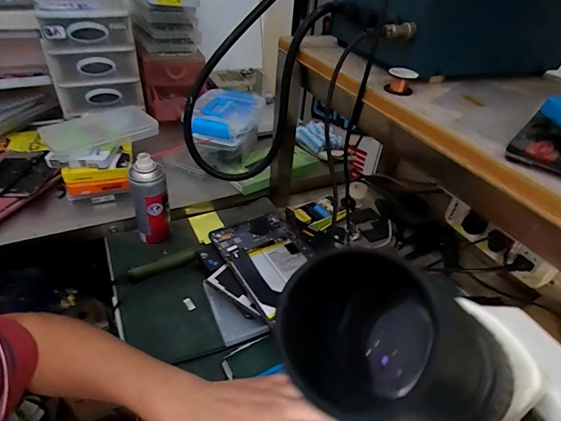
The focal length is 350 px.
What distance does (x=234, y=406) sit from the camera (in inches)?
12.39

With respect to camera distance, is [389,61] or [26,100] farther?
[26,100]

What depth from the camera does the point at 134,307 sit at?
0.486 m

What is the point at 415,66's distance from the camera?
1.246 ft

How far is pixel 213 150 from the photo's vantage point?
67.2 cm

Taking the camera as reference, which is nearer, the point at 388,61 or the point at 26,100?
the point at 388,61

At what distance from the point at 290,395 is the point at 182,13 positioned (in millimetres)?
736

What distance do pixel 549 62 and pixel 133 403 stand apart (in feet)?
2.012

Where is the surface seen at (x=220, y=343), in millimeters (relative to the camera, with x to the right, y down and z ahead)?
(-76, 170, 445)

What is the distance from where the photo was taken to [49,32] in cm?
64.0

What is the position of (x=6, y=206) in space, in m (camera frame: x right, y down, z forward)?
(-0.440, -0.007, 0.560)

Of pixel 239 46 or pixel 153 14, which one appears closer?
pixel 153 14

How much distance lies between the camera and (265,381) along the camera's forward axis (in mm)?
350

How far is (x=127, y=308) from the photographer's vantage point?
48.5cm

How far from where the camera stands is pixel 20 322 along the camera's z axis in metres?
0.358

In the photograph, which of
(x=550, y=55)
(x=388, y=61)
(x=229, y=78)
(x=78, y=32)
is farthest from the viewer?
(x=229, y=78)

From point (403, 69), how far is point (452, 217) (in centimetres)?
37.1

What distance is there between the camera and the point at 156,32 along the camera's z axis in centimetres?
72.8

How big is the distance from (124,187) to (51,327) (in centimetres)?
28.7

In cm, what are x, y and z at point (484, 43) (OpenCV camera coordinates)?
(22.8, -18.7, 39.2)

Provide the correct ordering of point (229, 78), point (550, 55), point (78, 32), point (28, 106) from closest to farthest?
point (550, 55)
point (78, 32)
point (28, 106)
point (229, 78)

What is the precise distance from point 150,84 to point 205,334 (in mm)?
582

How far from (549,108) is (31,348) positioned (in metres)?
0.517
